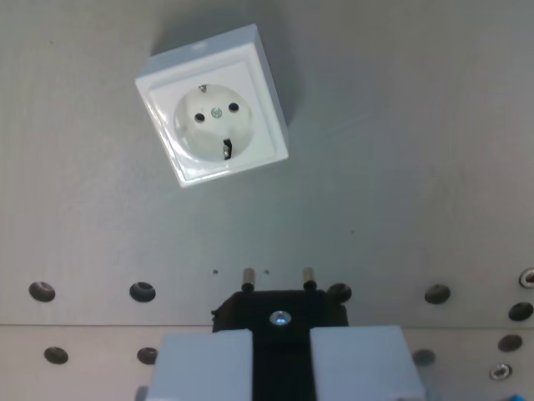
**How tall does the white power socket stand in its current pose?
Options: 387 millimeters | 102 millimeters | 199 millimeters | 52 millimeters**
52 millimeters

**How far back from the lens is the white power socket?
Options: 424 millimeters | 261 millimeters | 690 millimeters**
261 millimeters

